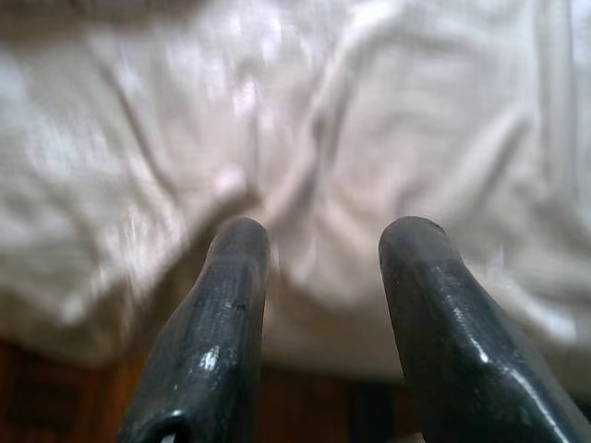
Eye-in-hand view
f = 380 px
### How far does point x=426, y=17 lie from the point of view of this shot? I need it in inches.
12.8 in

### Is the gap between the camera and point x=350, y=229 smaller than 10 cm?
Nope

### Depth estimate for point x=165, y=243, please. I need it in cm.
26.2 cm

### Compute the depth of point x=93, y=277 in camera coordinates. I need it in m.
0.273 m

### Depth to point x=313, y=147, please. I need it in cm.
28.8 cm

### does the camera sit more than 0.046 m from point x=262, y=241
Yep

